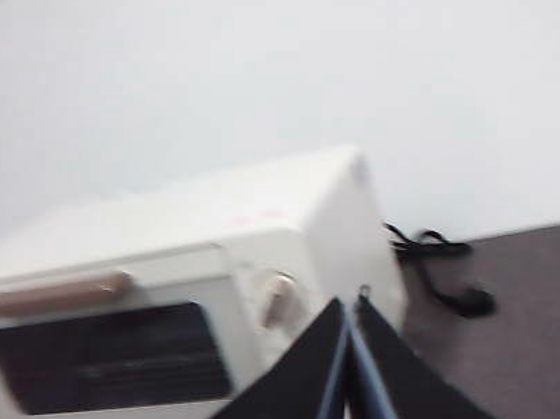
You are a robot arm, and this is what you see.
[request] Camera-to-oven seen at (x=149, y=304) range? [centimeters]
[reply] About 49.7 cm.
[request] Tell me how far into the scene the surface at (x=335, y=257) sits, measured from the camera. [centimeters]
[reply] About 47.9 cm.
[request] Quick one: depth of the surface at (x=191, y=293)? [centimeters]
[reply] About 47.8 cm.
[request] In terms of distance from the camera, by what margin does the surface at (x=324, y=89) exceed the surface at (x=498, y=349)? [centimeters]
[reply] About 23.3 cm.
